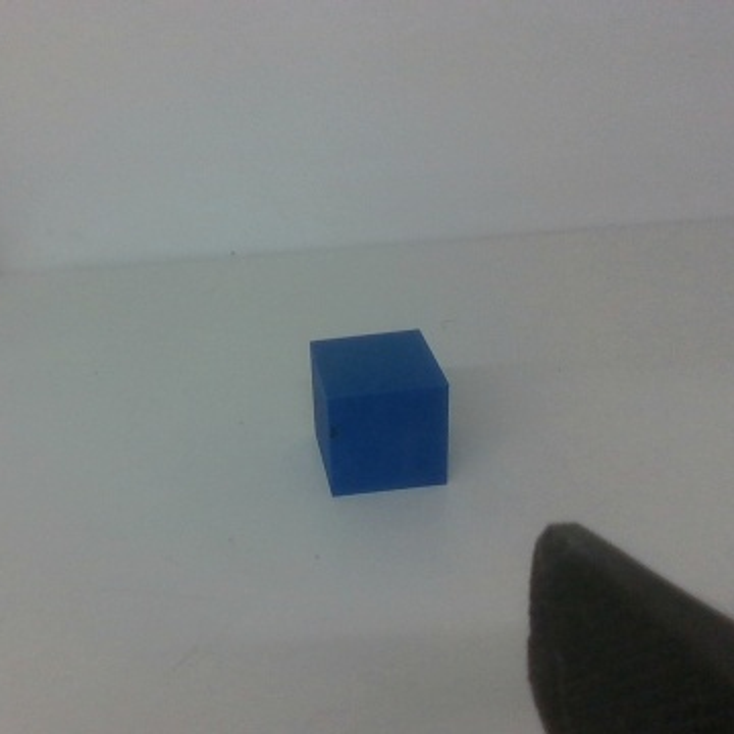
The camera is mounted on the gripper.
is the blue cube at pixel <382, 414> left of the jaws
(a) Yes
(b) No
(b) No
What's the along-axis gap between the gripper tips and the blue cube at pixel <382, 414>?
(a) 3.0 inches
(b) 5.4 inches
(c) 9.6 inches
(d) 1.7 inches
(c) 9.6 inches
